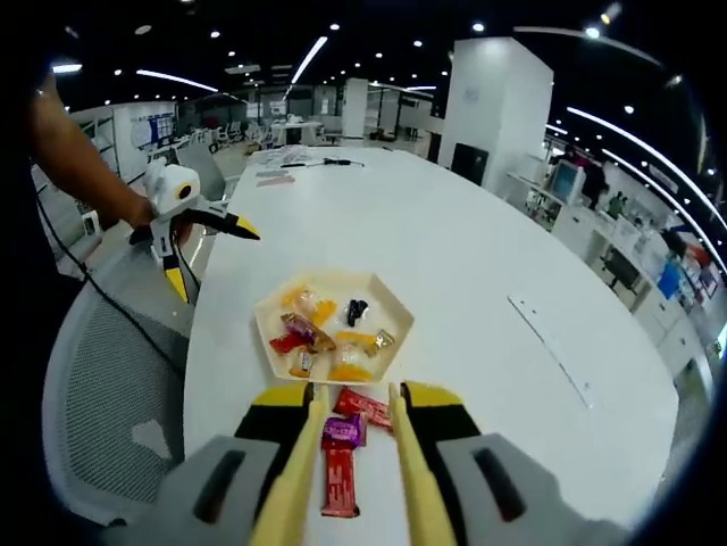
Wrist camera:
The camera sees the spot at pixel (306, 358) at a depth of 27.5 cm.
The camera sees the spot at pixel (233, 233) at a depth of 35.0 cm.
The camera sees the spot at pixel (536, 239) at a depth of 68.8 cm.
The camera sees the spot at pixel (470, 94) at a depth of 209.3 cm.
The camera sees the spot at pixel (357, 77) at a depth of 449.8 cm.
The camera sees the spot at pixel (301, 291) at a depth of 35.9 cm.
